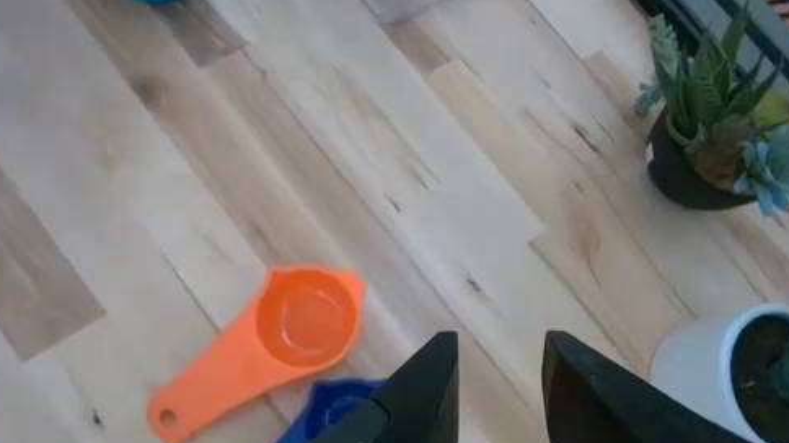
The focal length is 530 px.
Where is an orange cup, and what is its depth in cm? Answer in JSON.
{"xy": [289, 337], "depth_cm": 30.9}
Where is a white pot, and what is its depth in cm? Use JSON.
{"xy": [692, 375], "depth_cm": 33.2}
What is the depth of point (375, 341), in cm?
33.5
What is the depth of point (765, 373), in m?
0.321
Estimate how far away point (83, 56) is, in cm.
34.2
